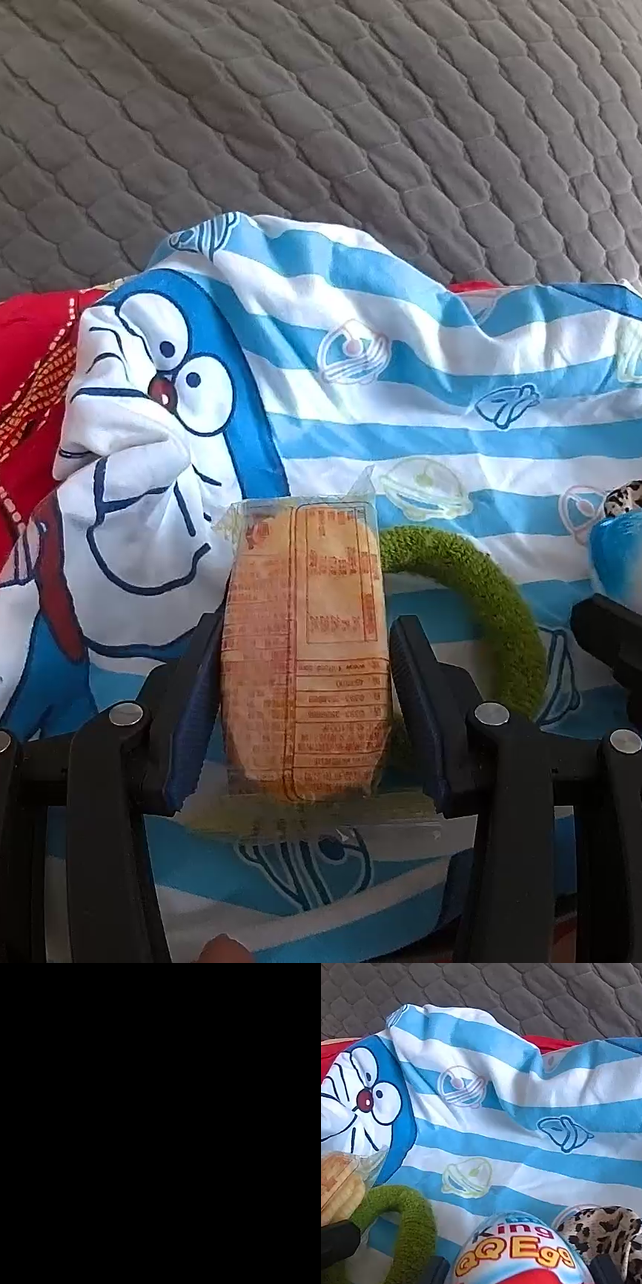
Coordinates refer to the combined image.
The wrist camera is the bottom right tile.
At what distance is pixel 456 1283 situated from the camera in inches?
3.23

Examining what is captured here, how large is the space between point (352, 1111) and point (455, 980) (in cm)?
32.7

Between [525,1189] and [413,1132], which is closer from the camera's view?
[525,1189]

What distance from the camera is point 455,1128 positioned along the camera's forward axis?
0.242m

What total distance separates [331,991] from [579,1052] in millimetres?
572

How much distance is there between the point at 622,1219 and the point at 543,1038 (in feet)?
0.956

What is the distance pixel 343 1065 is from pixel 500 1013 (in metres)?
0.286

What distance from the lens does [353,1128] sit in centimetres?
22.6

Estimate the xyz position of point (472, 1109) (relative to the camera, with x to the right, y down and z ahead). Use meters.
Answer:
(-0.007, -0.010, 0.233)

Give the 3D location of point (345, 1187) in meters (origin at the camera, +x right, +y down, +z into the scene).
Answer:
(-0.071, 0.030, 0.150)

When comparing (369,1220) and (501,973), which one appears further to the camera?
(501,973)

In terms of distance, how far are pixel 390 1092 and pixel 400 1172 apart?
0.070 meters

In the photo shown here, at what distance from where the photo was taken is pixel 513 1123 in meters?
0.215

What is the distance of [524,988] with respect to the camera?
42.9cm

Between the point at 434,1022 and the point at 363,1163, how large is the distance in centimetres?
11.5

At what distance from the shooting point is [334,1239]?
128 millimetres

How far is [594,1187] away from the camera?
0.173 m

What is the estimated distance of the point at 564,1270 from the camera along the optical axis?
78mm

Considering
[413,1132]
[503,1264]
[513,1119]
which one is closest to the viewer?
[503,1264]

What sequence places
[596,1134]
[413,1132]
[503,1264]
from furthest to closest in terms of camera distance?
[413,1132] > [596,1134] > [503,1264]

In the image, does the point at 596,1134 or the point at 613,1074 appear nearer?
the point at 613,1074

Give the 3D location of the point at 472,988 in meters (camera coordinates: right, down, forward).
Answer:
(-0.019, -0.211, 0.460)

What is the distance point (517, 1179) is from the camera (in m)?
0.187
